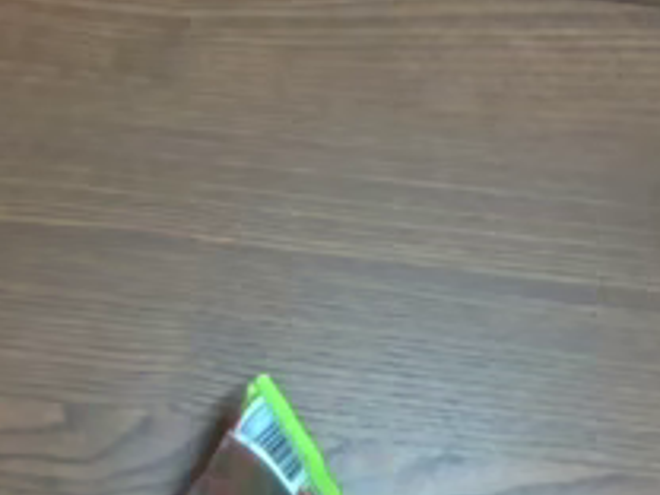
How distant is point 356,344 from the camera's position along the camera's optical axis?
502 mm

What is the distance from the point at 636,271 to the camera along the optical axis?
542 mm

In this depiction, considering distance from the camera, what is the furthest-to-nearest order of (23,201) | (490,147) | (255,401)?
(490,147), (23,201), (255,401)

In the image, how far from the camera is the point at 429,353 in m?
0.51

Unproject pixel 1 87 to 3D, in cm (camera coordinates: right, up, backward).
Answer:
(-16.7, 8.1, -51.8)

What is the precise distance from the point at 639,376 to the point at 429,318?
0.348 feet

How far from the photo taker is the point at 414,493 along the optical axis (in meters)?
0.48

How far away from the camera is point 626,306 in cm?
53.4

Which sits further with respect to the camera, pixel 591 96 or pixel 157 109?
pixel 591 96

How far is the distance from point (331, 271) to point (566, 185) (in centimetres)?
13.2

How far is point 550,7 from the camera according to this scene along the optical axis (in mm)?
589

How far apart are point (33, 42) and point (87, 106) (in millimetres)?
46

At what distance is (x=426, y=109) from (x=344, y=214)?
7.4cm

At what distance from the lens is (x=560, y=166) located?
1.824ft

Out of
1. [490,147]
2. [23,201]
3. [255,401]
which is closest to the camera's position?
[255,401]

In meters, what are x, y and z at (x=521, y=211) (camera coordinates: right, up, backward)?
(0.095, 0.017, -0.543)

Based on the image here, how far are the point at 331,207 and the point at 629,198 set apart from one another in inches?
6.08

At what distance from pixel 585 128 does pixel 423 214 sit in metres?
0.10

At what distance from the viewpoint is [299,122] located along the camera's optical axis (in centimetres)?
54.0

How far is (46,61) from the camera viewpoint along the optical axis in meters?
0.53

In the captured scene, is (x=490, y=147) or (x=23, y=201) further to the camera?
(x=490, y=147)

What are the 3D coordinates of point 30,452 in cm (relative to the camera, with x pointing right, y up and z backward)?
(-13.8, -9.4, -45.6)
